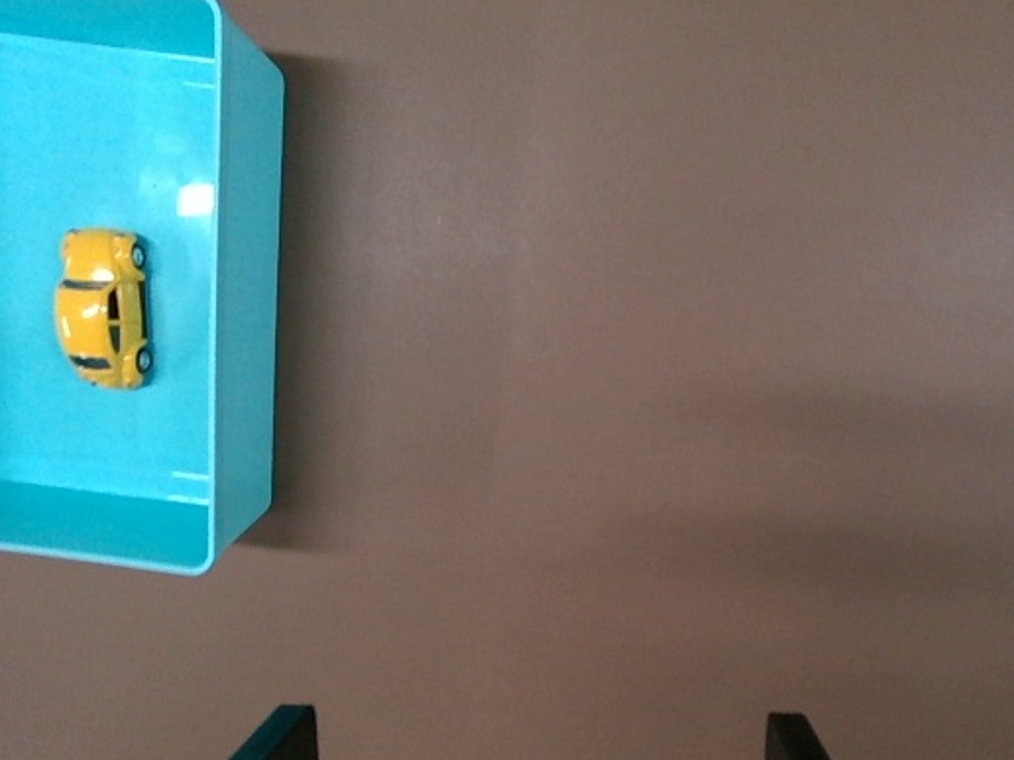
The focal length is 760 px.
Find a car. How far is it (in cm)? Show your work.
Location: (105, 305)
Edge pixels: (101, 228), (101, 385)
Apparent size = 385 - 228 = 157 px
Real size ≈ 10.2 cm
Depth = focal length * real size / apparent size = 760 * 10.2 / 157 = 49.4 cm
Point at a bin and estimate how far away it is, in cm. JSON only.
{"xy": [246, 285], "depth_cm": 46.2}
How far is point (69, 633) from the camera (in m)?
0.573
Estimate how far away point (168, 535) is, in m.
0.493
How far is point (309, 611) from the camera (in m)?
0.563
